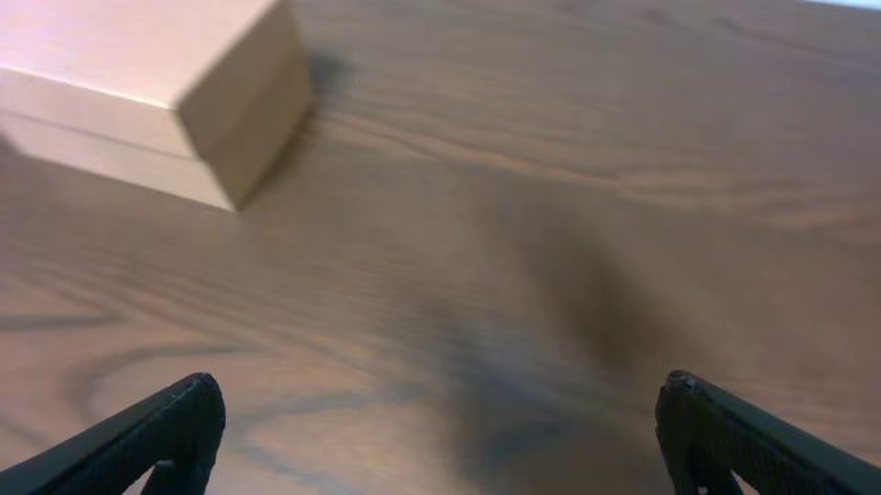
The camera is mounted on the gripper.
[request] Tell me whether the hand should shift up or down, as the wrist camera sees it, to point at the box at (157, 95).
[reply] Up
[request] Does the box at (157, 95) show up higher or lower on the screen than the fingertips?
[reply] Higher
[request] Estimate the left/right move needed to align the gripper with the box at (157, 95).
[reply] Left 6.1 inches
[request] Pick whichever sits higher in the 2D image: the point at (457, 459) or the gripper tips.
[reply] The gripper tips
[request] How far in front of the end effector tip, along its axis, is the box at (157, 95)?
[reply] About 7.2 inches
